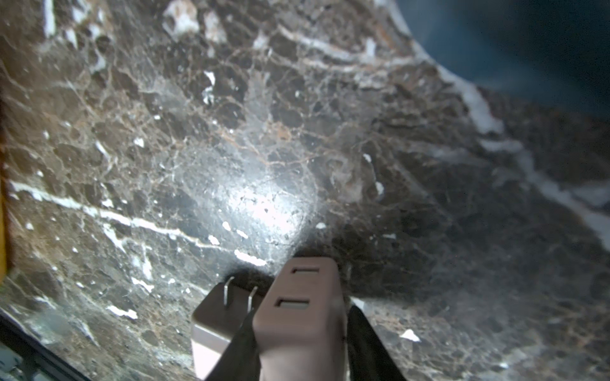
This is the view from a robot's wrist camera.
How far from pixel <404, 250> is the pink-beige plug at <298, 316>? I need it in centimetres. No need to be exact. 5 centimeters.
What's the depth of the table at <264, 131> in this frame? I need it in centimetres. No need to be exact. 9 centimeters.
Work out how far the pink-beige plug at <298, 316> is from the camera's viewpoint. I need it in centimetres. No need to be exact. 7 centimeters.
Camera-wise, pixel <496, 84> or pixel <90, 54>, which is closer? Pixel <496, 84>.
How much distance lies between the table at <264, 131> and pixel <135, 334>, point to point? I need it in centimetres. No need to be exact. 19 centimeters.
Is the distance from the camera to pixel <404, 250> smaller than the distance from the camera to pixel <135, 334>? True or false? True.
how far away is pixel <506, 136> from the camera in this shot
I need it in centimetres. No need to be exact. 7 centimeters.
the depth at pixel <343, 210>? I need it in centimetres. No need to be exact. 9 centimeters.
